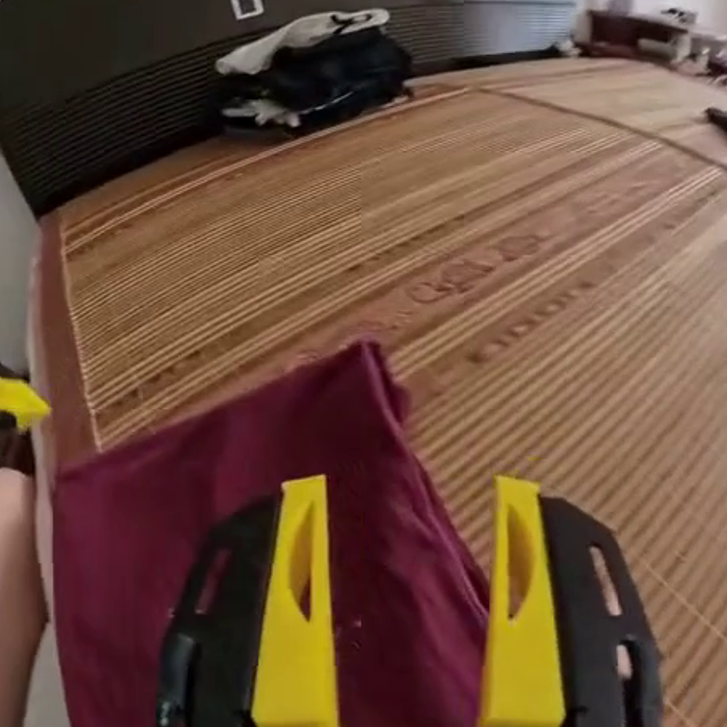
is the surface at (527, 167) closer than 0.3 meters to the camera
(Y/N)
N

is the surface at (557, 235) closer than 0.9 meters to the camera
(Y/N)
Y

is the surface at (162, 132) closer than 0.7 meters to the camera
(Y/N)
N

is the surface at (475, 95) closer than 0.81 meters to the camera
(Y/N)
N

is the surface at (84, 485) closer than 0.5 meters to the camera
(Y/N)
Y

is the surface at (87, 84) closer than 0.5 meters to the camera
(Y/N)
N

